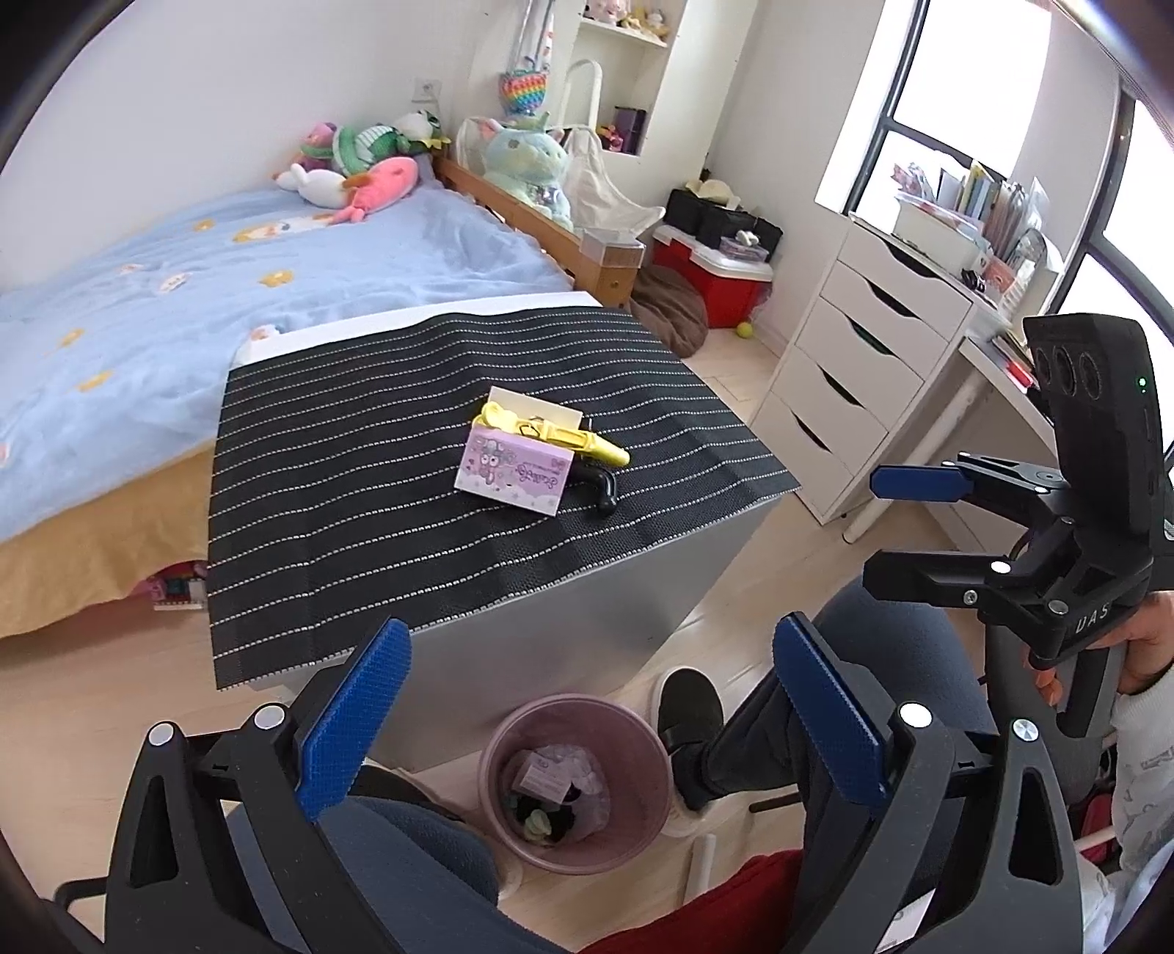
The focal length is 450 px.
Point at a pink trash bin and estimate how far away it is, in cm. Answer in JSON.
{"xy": [633, 759], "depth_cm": 49.0}
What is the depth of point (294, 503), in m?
0.240
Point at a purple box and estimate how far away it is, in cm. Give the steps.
Pixel: (511, 468)
Edge pixels: (462, 455), (565, 484)
Span in pixels = √((565 - 462)² + (484 - 455)²) = 107 px
True span ≈ 6.4 cm
Distance from the camera = focal length × true span / span in pixels = 450 × 6.4 / 107 = 26.9 cm
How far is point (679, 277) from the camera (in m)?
1.498
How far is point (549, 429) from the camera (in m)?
0.282
